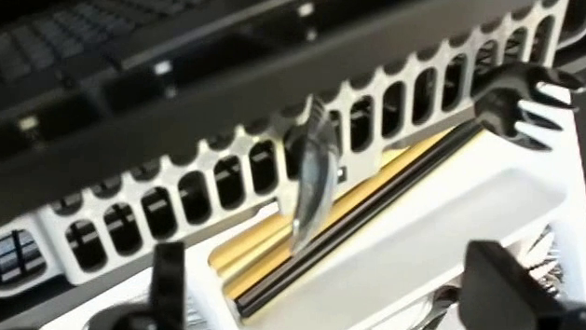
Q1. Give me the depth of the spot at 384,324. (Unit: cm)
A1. About 41.9 cm

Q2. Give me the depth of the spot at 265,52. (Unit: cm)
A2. About 9.6 cm

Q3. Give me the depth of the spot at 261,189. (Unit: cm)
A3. About 23.0 cm

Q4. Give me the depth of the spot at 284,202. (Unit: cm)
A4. About 23.6 cm

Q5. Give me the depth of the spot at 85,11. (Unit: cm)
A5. About 26.8 cm

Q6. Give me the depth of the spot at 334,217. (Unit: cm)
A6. About 39.3 cm

